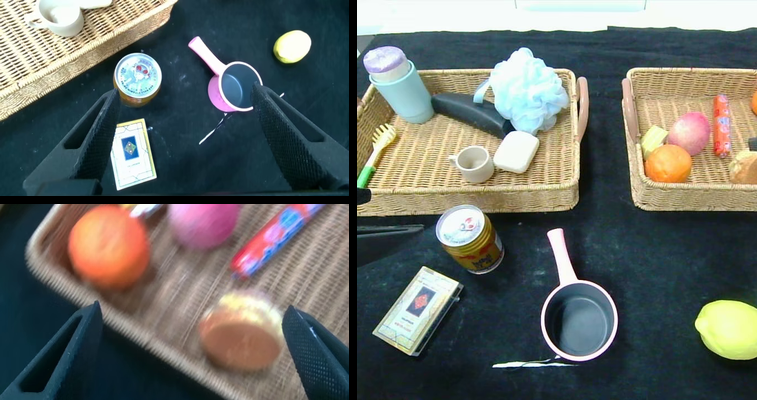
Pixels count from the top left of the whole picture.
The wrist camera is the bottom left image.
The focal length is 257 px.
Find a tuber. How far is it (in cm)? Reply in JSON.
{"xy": [242, 338], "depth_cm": 22.2}
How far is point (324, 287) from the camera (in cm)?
28.8
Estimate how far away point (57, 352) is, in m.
0.097
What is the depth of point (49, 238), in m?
0.224
